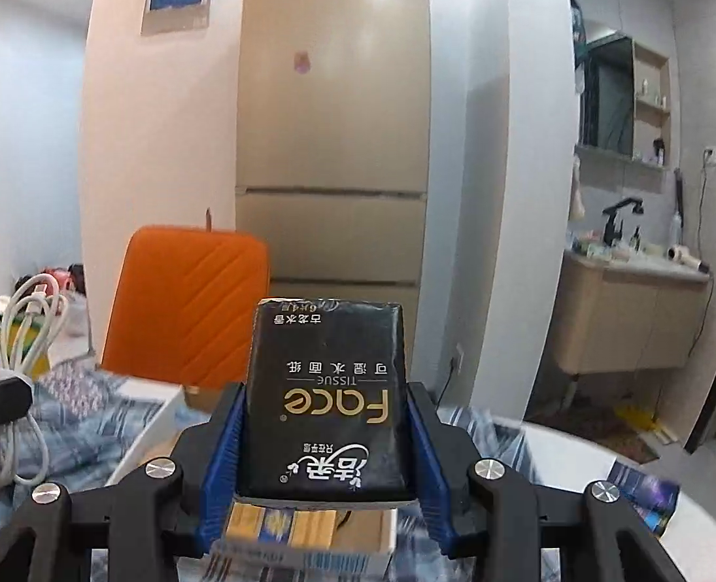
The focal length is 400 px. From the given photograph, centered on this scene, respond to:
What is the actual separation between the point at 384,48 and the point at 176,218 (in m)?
1.08

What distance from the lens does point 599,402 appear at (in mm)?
1802

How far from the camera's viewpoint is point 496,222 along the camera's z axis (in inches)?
46.68

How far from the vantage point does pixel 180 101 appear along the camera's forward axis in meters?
1.39

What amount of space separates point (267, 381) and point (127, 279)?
29.42 inches

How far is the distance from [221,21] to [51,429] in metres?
1.59

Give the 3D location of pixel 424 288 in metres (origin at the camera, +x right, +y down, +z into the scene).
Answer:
(0.281, -0.012, 1.681)

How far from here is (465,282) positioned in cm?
146.7

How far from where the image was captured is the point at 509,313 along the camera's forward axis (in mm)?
1225

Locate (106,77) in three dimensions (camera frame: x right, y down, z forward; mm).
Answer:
(-1084, -948, 1328)

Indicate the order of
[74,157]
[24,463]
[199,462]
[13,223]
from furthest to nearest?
[74,157] > [13,223] > [24,463] > [199,462]

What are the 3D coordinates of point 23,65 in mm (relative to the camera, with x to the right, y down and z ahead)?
(-2462, -1714, 1855)

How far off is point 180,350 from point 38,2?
3.24m

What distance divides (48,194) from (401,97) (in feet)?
9.85

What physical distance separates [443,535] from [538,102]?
126.8 cm

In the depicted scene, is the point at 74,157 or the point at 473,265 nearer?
the point at 473,265

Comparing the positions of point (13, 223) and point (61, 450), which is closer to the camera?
point (61, 450)

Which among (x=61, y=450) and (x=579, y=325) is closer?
(x=61, y=450)

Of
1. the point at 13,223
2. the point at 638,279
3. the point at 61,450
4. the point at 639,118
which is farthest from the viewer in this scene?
the point at 13,223

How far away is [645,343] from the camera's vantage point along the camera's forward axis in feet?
4.17

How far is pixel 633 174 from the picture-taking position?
4.933ft

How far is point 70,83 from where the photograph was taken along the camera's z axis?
7.770 feet

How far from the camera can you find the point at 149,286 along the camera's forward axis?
2.308 feet
